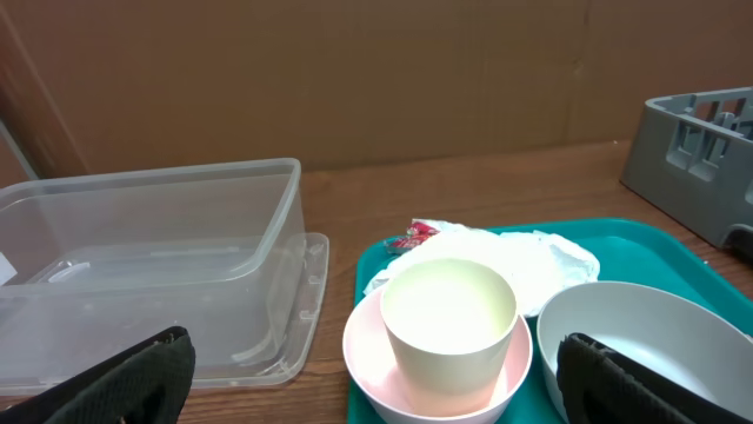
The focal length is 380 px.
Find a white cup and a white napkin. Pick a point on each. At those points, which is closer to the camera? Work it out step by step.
White cup: at (448, 299), depth ≈ 23.3 cm
White napkin: at (539, 260), depth ≈ 34.2 cm
Compare the depths: 23.3 < 34.2
Closer to the camera: white cup
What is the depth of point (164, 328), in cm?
27.5
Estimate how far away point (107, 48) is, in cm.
52.0
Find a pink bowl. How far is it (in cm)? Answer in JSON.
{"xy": [367, 351], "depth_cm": 24.9}
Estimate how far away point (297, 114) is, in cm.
57.6
